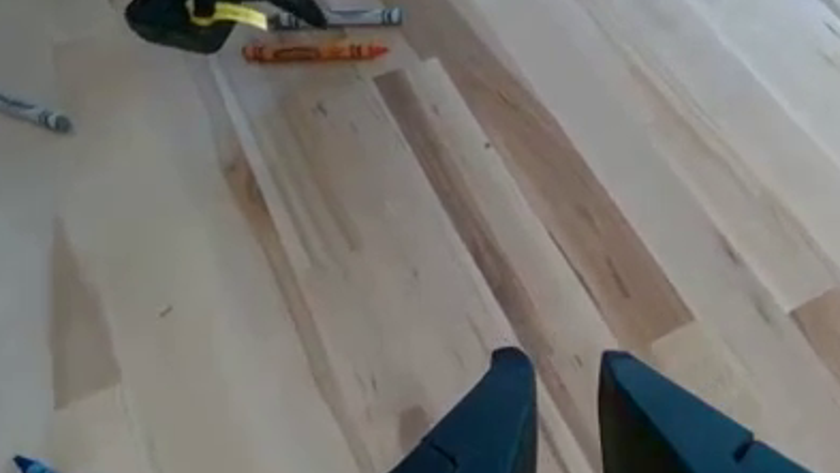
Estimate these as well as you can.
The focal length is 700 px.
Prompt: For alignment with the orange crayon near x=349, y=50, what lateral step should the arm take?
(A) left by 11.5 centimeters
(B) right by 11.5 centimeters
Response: (A)

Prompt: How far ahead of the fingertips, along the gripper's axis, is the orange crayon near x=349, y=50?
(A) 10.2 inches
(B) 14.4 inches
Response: (B)

